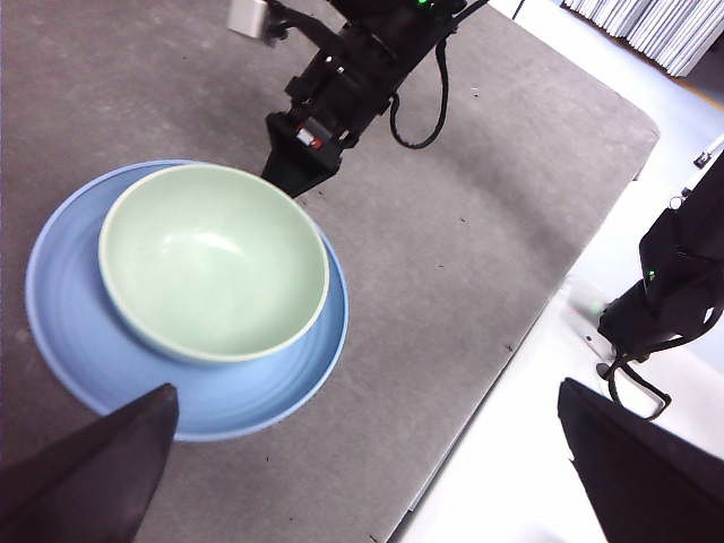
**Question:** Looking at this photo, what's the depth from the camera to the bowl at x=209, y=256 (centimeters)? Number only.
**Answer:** 37.3

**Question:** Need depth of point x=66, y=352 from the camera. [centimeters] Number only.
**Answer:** 30.5

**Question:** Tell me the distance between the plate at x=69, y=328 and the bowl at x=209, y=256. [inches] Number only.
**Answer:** 3.9

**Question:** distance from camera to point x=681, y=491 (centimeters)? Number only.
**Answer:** 7.9

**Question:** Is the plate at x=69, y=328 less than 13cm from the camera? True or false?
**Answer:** false

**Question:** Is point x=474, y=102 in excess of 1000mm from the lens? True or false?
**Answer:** false

